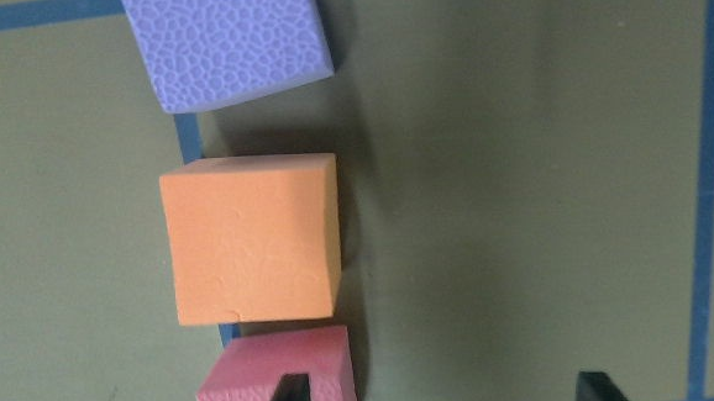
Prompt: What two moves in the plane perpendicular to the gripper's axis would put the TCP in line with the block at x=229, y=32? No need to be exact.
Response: 7cm left, 10cm up

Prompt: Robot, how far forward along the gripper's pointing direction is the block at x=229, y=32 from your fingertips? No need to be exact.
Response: roughly 5cm

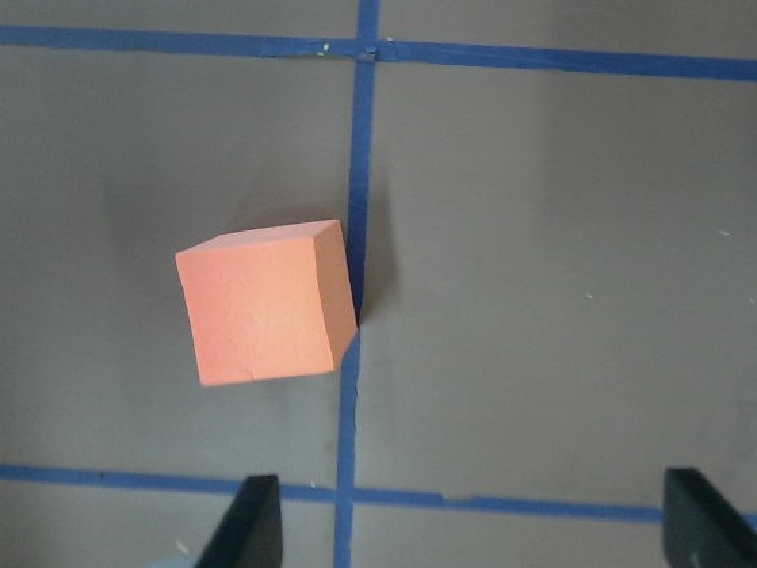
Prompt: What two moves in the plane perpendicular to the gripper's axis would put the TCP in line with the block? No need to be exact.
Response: 8cm left, 3cm up

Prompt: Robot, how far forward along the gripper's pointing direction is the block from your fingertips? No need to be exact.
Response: roughly 11cm

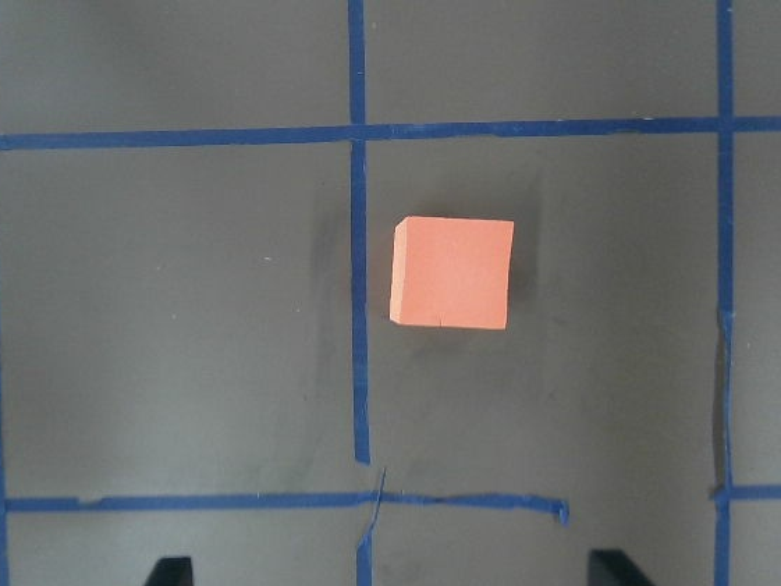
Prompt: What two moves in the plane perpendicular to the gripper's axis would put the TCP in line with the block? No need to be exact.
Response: 5cm right, 8cm up

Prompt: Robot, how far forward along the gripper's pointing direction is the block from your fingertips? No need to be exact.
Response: roughly 21cm

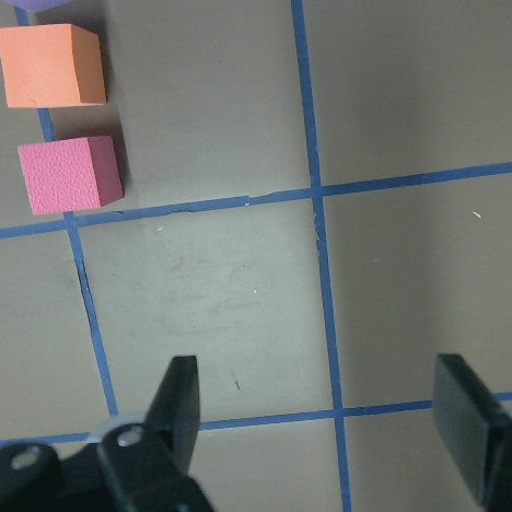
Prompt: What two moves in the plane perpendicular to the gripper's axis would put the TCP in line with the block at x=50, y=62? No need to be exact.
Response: 20cm left, 13cm up

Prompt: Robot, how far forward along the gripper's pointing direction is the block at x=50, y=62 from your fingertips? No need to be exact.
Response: roughly 27cm

